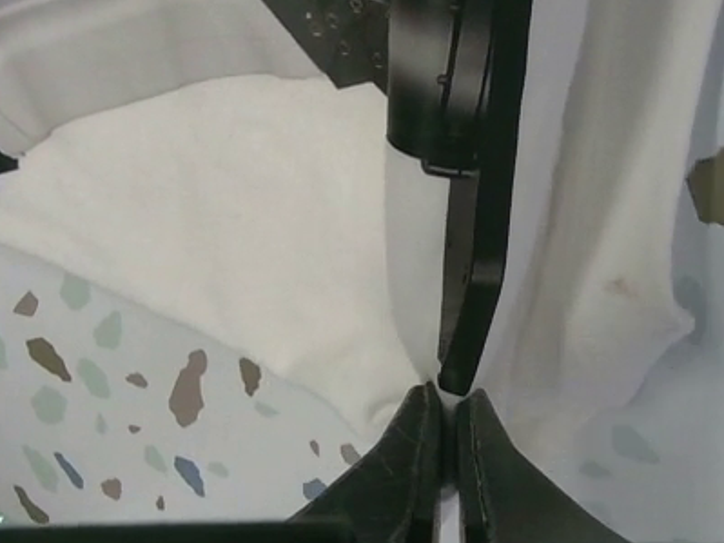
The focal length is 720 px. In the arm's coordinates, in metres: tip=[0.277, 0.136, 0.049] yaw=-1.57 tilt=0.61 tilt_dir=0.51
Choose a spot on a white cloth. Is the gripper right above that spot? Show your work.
White cloth: at (220, 200)
Going straight down, the gripper lands at: (501, 337)
Offset right in the picture ≈ -0.077 m
Offset up in the picture ≈ 0.032 m
Picture right, in the arm's axes = (cos(yaw), sin(yaw)) = (cos(-1.57), sin(-1.57)) = (0.001, -1.000)
Picture up, in the arm's axes = (-sin(yaw), cos(yaw)) = (1.000, 0.001)
Move = offset right × picture right + offset up × picture up = -0.077 × (0.001, -1.000) + 0.032 × (1.000, 0.001) = (0.032, 0.077) m
Goal = tip + move = (0.277, 0.136) + (0.032, 0.077) = (0.309, 0.213) m
Length of the move = √(0.032² + 0.077²) = 0.083 m
Lined up (within 0.02 m)? 0.083 ≥ 0.02, so no
